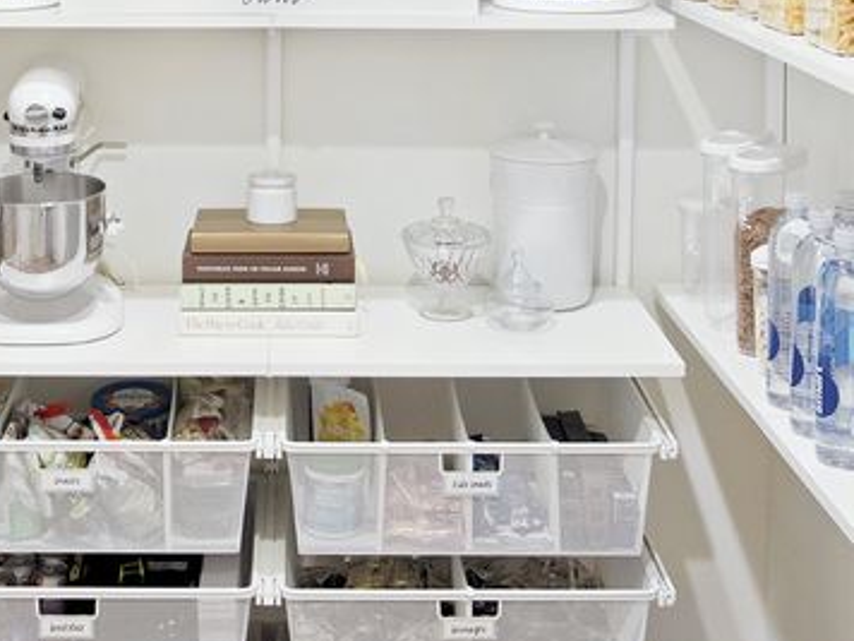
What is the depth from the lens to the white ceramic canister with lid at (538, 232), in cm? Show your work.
Edges: (546, 130), (546, 310)
Actual size across the line of sight ~ 27.7 cm
Apparent size = 310 - 130 = 180 px
Focal length ~ 1720 px
Distance = focal length * actual size / apparent size = 1720 * 27.7 / 180 = 264.7 cm
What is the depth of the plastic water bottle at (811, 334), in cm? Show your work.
Edges: (816, 212), (798, 430)
Actual size across the line of sight ~ 26.1 cm
Apparent size = sqrt((816 - 798)**2 + (430 - 212)**2) = 219 px
Distance = focal length * actual size / apparent size = 1720 * 26.1 / 219 = 205.0 cm
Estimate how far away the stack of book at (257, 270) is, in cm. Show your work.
Edges: (180, 270), (357, 270)
Actual size across the line of sight ~ 25.7 cm
Apparent size = 357 - 180 = 177 px
Distance = focal length * actual size / apparent size = 1720 * 25.7 / 177 = 249.7 cm
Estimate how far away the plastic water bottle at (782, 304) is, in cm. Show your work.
Edges: (792, 203), (769, 398)
Actual size across the line of sight ~ 24.7 cm
Apparent size = sqrt((792 - 769)**2 + (398 - 203)**2) = 196 px
Distance = focal length * actual size / apparent size = 1720 * 24.7 / 196 = 216.8 cm
